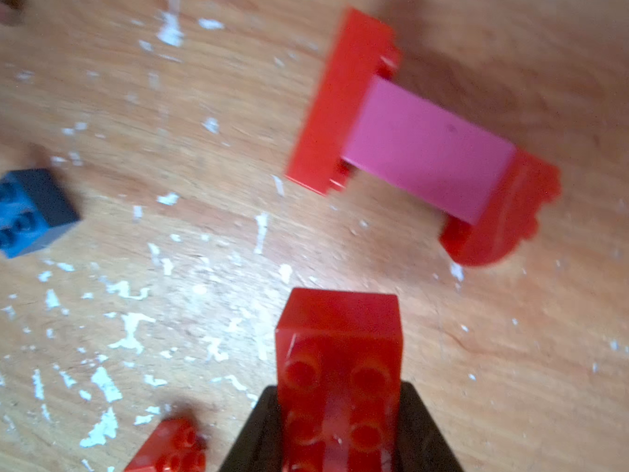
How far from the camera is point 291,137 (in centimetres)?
15.6

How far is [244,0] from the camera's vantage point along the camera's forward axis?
14.5 centimetres

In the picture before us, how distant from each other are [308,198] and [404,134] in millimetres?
60

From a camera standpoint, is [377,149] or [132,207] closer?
[377,149]

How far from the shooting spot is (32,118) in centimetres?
17.8

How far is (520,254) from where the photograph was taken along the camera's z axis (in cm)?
14.8

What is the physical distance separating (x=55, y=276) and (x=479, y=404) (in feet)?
0.832

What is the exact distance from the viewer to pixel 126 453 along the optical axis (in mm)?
222

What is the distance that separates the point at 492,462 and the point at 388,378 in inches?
6.48

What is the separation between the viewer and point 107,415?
21.7cm

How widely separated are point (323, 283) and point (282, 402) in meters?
0.095

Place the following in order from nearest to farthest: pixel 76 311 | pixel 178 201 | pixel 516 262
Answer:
1. pixel 516 262
2. pixel 178 201
3. pixel 76 311

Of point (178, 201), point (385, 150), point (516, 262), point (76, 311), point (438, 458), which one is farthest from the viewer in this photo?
point (76, 311)

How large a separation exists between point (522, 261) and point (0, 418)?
341 mm

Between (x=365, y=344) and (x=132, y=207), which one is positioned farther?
(x=132, y=207)

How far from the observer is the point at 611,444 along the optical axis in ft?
0.534

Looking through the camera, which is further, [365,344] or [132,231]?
[132,231]

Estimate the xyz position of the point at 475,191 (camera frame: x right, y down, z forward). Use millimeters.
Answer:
(64, -17, 118)

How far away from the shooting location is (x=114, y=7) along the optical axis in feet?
0.513

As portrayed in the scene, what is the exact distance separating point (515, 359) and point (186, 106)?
0.688 feet

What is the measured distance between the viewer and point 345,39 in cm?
11.5

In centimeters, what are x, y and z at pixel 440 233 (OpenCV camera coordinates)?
(6.4, -0.2, 15.3)

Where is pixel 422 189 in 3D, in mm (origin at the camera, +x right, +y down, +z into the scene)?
(44, -18, 122)
